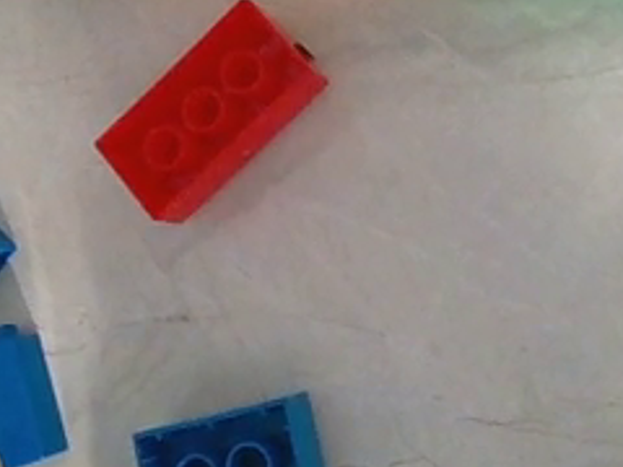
Q1. What's the grasp width for the red lego at column 245, row 76 (mm)? Reply in plain English.
A1. Probably around 34 millimetres.

Q2. How long is the red lego at column 245, row 76 at its longest point (mm)? Reply in plain English.
A2. Best guess, 65 millimetres.

